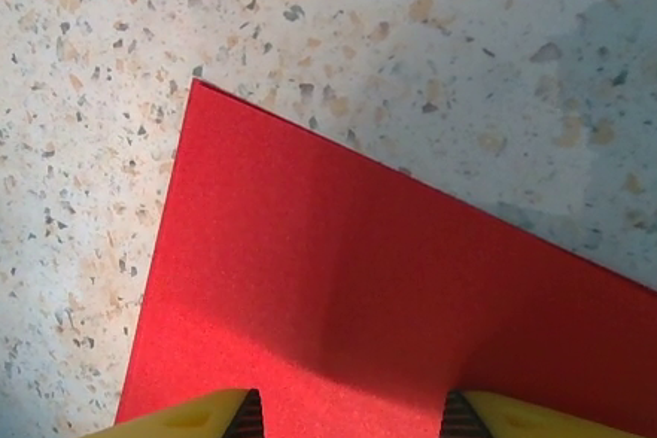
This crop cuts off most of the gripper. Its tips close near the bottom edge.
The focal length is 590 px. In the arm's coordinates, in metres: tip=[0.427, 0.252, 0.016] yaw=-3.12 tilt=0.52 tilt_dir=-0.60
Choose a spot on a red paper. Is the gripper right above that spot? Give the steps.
Red paper: at (321, 280)
Spot straight below the gripper: (371, 399)
Offset right in the picture ≈ -0.010 m
Offset up in the picture ≈ 0.020 m
Picture right, in the arm's axes = (cos(yaw), sin(yaw)) = (cos(-3.12), sin(-3.12)) = (-1.000, -0.022)
Picture up, in the arm's axes = (-sin(yaw), cos(yaw)) = (0.022, -1.000)
Move = offset right × picture right + offset up × picture up = -0.010 × (-1.000, -0.022) + 0.020 × (0.022, -1.000) = (0.010, -0.020) m
New position = tip + move = (0.427, 0.252) + (0.010, -0.020) = (0.437, 0.232) m
Length of the move = √(0.010² + (-0.020)²) = 0.022 m
Lined up (within 0.02 m)? 0.022 ≥ 0.02, so no
